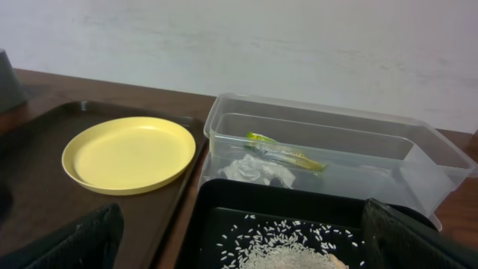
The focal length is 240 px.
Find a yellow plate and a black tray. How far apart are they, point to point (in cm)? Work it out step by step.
Yellow plate: at (130, 154), depth ~ 37.8 cm
Black tray: at (50, 201), depth ~ 29.1 cm
Gap in the image plane ~ 7.8 cm
Depth gap = 37.8 - 29.1 = 8.7 cm
Straight-line distance = sqrt(gap in the image plane**2 + depth gap**2) = sqrt(7.8**2 + 8.7**2) = 11.7 cm
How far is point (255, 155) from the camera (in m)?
0.318
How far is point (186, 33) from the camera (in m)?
0.545
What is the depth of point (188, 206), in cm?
30.9
